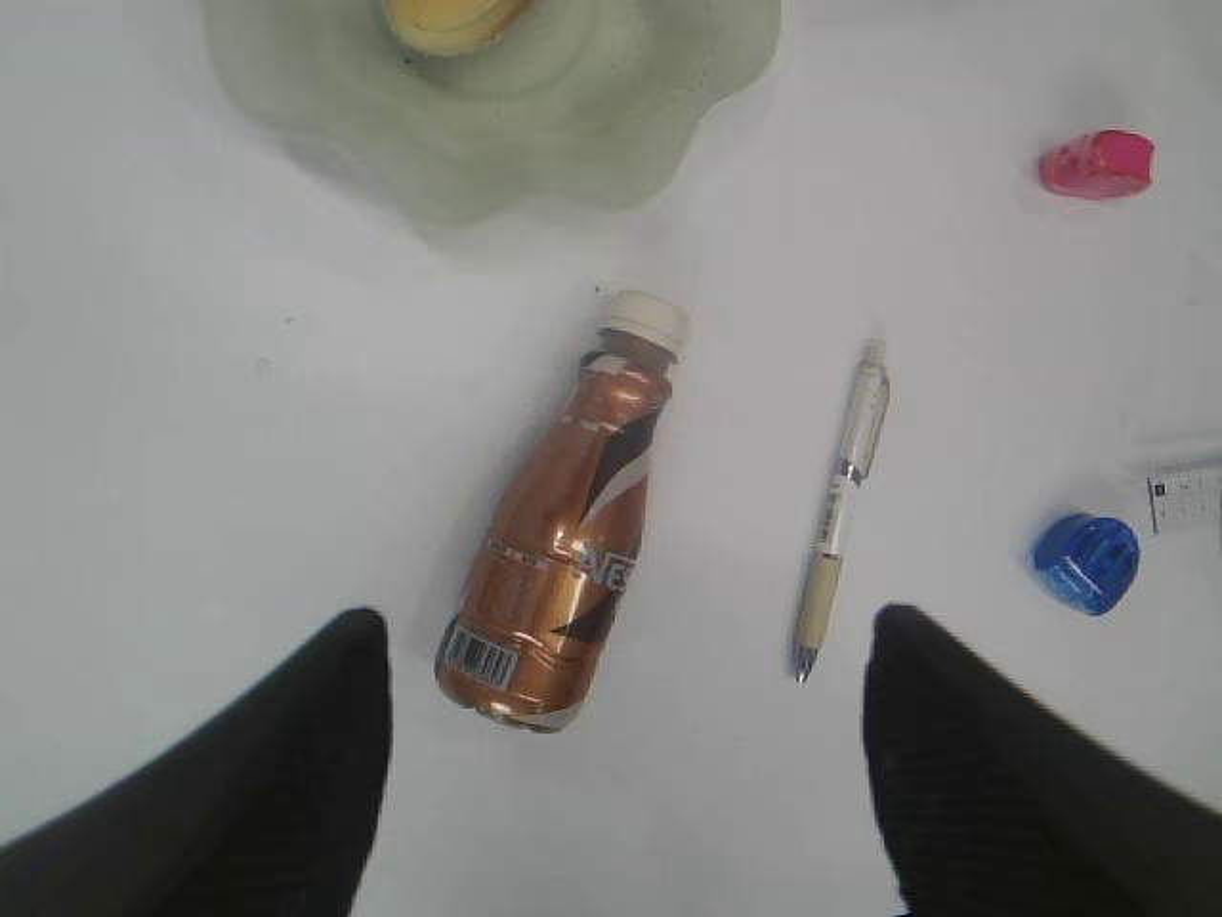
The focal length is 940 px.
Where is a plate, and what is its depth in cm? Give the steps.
Position in the image: (583, 106)
Endpoints: (243, 111), (705, 111)
Span in pixels = 705 - 243 = 462 px
Real span: about 18.2 cm
Distance = focal length * real span / span in pixels = 940 * 18.2 / 462 = 37.0 cm
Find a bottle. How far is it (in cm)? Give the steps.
Position in the image: (520, 650)
Endpoints: (494, 717), (664, 301)
Span in pixels = sqrt((664 - 494)^2 + (717 - 301)^2) = 449 px
Real span: about 16.3 cm
Distance = focal length * real span / span in pixels = 940 * 16.3 / 449 = 34.1 cm
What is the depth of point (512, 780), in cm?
38.4
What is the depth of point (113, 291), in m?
0.363
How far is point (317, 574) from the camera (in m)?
0.374
